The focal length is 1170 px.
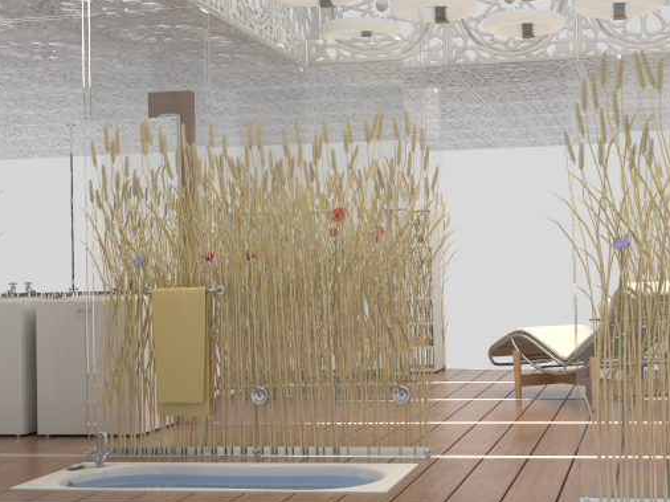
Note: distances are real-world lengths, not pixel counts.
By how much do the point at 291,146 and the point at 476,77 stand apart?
5.77m

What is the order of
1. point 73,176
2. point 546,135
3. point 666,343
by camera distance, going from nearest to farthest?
point 666,343 → point 73,176 → point 546,135

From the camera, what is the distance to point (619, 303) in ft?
14.1

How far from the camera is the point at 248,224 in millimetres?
6018

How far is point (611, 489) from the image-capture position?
431 centimetres

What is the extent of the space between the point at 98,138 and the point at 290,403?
171cm

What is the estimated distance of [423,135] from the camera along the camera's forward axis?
5796mm

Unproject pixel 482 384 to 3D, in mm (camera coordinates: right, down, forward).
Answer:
(1172, 1063, 9280)

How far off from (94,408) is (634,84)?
132 inches

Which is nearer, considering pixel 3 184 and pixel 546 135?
pixel 3 184

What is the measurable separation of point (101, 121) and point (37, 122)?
1.64m

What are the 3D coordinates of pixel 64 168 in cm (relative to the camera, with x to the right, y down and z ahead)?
(-171, -52, 765)

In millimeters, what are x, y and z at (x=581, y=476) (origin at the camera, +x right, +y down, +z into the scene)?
(921, 841, 4336)

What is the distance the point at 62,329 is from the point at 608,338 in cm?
376

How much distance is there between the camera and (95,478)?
5.79 meters

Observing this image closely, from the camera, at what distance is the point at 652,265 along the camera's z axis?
428cm

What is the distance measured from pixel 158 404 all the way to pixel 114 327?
1.54 ft

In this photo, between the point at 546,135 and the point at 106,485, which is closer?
the point at 106,485

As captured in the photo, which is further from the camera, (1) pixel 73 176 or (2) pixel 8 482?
(1) pixel 73 176

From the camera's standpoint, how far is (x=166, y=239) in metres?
6.13

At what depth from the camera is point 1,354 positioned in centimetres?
714

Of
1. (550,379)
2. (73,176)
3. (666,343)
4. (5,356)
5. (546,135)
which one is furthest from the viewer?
(546,135)

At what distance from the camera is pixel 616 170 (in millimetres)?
4317
